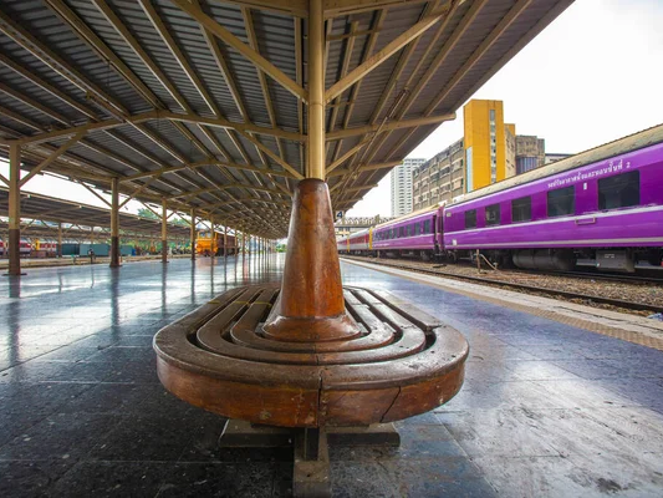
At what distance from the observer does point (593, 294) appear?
6.20 metres

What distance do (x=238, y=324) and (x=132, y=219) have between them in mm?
33098

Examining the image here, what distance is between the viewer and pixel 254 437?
4.46 ft

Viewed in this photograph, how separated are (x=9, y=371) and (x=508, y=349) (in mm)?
3904

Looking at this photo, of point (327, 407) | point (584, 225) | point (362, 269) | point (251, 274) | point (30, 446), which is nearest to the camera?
point (327, 407)

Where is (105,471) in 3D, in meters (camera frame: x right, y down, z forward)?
(-0.87, 0.85, 1.14)

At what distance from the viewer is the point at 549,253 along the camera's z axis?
32.8 feet

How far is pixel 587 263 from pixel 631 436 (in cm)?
949

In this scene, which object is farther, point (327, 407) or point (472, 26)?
point (472, 26)

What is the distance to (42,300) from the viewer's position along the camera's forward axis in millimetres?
4791

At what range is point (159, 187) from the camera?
1833 centimetres

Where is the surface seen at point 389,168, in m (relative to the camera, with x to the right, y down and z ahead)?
(2.98, -4.17, 16.34)

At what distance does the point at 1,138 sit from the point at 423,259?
2013 centimetres

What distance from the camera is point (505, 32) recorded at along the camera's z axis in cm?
701

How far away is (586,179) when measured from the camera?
8182mm

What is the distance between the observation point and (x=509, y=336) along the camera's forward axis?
3.29 meters

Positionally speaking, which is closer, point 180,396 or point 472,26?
point 180,396

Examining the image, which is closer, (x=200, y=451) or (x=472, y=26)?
(x=200, y=451)

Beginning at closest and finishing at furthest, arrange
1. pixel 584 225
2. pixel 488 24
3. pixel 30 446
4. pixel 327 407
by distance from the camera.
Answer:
pixel 327 407 < pixel 30 446 < pixel 488 24 < pixel 584 225

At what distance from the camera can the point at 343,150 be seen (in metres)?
13.2

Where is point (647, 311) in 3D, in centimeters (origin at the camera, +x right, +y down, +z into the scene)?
(464, 93, 486)

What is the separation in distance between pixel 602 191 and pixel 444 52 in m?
5.04

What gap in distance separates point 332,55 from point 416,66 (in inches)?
86.6
